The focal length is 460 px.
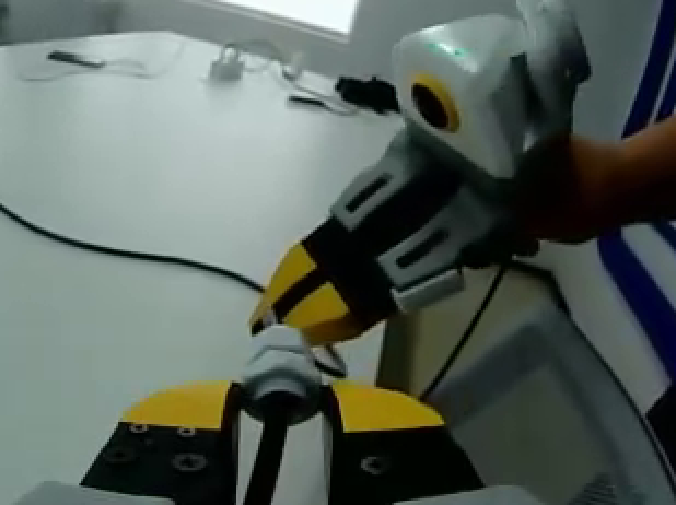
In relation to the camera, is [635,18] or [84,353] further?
[635,18]

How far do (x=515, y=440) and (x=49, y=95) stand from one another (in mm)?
1002

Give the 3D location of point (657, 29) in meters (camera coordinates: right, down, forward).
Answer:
(1.589, -0.963, 1.645)

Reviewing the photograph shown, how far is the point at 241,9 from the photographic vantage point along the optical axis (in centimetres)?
223.6

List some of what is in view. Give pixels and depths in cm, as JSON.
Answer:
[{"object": "gland", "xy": [276, 370], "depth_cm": 11.7}]

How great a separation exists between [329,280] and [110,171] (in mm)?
522

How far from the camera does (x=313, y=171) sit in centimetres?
87.6

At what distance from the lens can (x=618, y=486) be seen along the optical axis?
0.700ft

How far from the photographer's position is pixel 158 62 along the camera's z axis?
4.289ft

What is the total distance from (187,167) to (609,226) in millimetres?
634

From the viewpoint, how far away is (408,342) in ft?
6.098

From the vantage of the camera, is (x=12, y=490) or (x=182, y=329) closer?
(x=12, y=490)

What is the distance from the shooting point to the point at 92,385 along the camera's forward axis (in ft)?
1.043

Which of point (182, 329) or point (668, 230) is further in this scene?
point (668, 230)

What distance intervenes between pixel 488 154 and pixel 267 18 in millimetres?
2420

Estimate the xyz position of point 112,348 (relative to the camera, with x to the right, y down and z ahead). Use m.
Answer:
(-0.189, 0.089, 0.359)

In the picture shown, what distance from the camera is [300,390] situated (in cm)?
11.7

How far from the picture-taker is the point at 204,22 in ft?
7.540
